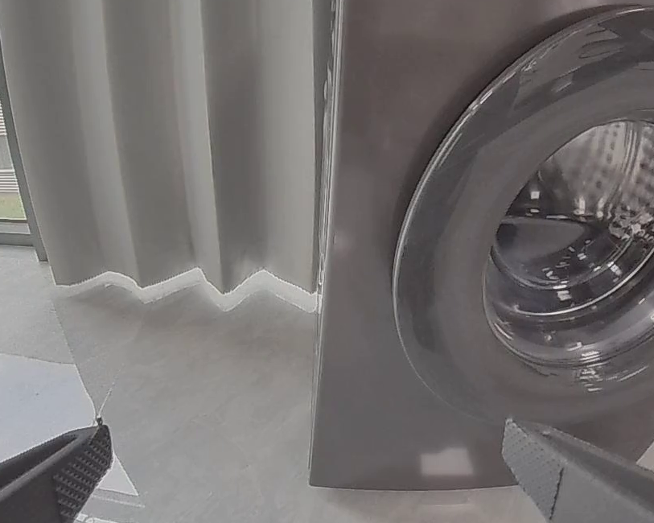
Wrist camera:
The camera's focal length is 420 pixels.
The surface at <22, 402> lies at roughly 68 cm from the camera.
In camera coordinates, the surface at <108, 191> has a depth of 88 cm.
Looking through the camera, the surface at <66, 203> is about 89 cm away.
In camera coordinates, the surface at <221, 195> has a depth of 87 cm.
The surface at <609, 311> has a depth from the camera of 49 cm.
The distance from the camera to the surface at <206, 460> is 65 cm.
